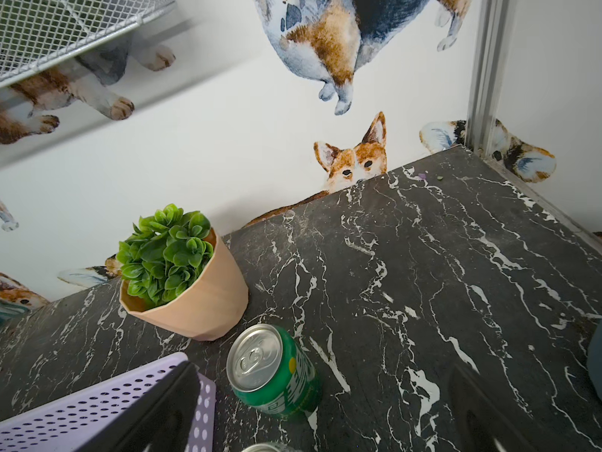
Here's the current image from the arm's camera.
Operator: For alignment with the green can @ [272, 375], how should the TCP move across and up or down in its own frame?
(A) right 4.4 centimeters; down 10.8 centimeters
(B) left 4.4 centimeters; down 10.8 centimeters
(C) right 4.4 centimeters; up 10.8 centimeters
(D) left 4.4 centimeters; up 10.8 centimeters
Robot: B
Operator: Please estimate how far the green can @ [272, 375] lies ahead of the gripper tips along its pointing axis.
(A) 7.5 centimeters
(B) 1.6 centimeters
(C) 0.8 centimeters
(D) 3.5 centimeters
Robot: A
